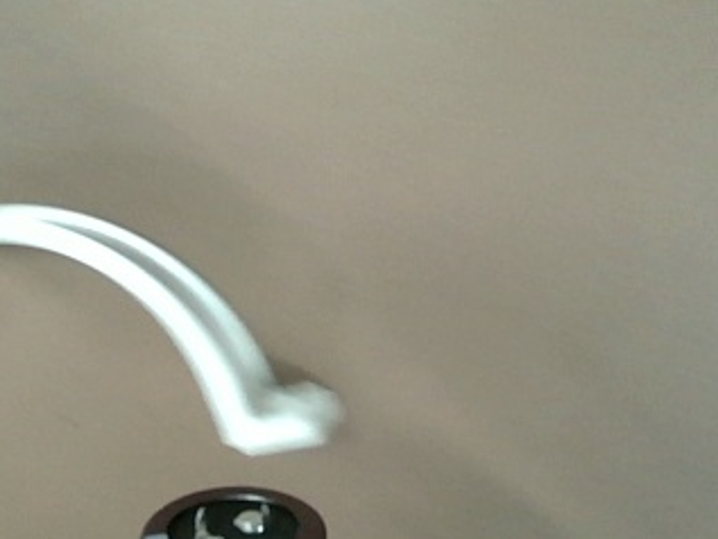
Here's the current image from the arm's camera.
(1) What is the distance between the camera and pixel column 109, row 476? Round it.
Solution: 29 centimetres
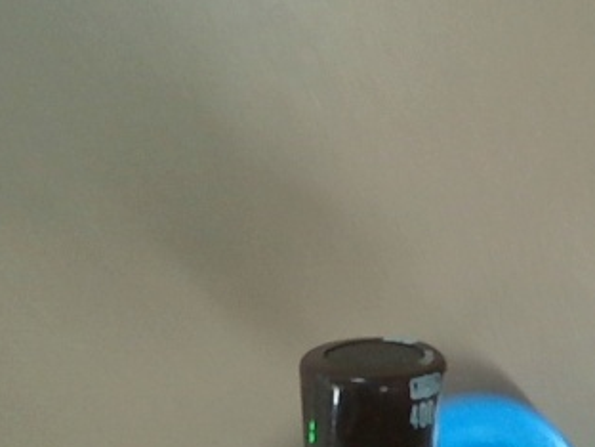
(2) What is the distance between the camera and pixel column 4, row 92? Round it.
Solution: 31 centimetres
